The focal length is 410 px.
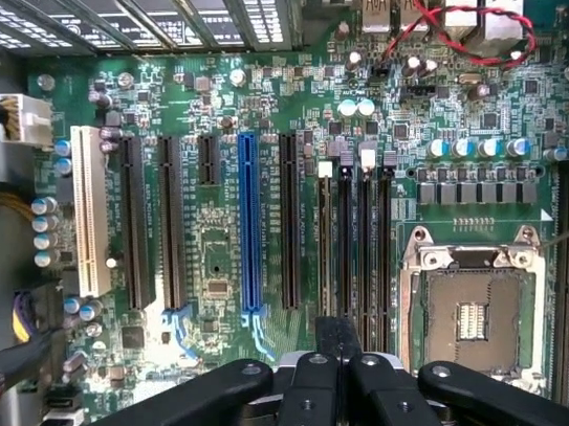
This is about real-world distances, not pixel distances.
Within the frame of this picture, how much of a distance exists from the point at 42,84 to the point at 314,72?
0.143m

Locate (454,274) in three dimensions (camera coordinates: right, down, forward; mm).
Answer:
(90, 33, 214)

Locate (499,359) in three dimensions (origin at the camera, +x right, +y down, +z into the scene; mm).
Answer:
(116, 79, 216)

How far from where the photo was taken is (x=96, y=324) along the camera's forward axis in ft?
0.749

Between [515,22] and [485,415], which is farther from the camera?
[515,22]

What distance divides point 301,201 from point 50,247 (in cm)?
13.6

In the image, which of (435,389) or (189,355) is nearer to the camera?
(435,389)

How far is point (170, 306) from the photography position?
0.218m

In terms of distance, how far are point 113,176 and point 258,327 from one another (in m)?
0.110

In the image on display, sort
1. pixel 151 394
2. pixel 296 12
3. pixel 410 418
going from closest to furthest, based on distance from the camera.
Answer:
pixel 410 418, pixel 296 12, pixel 151 394

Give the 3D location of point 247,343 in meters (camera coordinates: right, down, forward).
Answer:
(-0.020, 0.072, 0.226)

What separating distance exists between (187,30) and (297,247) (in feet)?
0.417

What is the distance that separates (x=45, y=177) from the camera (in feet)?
0.738

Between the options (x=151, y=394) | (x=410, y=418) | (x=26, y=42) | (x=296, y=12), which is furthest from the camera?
(x=151, y=394)

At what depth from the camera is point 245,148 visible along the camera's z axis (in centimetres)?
21.1

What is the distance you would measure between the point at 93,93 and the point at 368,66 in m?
0.140

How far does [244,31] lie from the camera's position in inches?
7.32

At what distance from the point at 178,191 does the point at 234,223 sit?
0.034 meters

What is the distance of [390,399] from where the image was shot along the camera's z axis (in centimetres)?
8.8

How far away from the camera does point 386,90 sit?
0.692 ft

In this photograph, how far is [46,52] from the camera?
21.5cm

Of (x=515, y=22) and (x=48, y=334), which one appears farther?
(x=48, y=334)

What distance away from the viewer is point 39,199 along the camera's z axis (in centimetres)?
21.8
